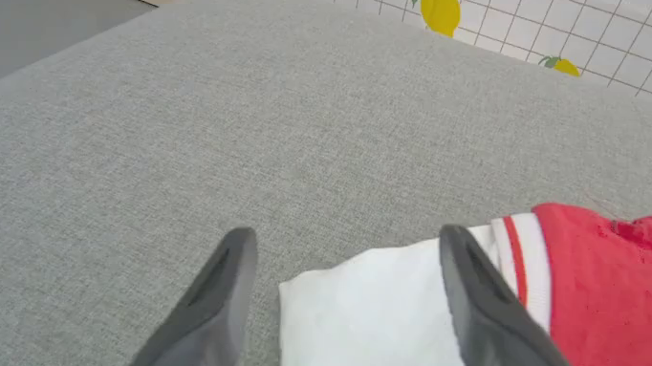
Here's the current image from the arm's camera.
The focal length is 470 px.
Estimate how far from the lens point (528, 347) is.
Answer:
7.3 centimeters.
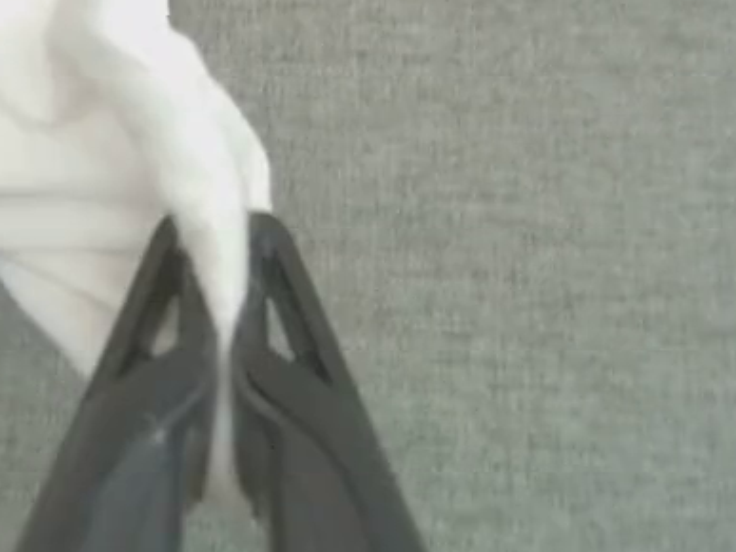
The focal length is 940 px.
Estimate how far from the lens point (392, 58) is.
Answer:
14.5 centimeters.
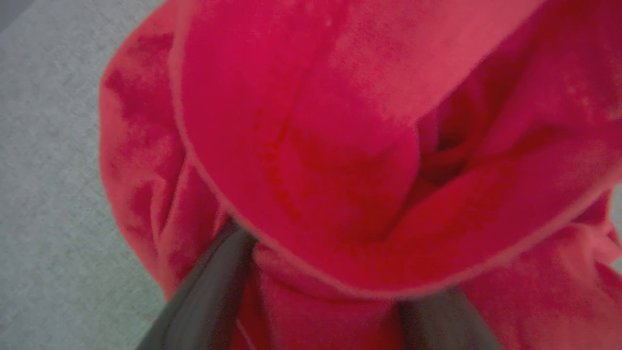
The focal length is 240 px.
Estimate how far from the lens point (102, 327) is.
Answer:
9.3 centimeters.
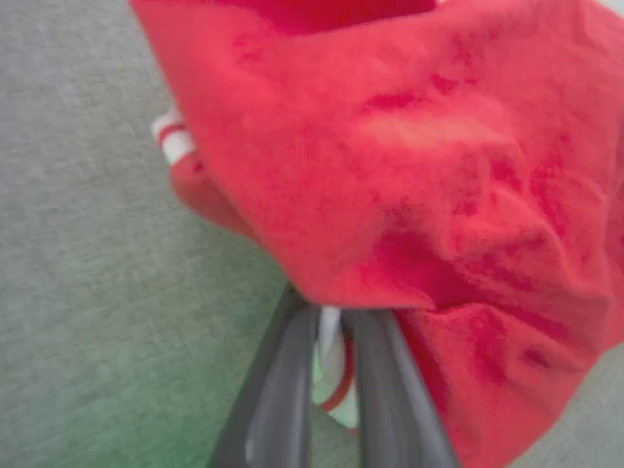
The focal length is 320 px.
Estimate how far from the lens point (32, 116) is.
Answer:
9.7 centimeters.
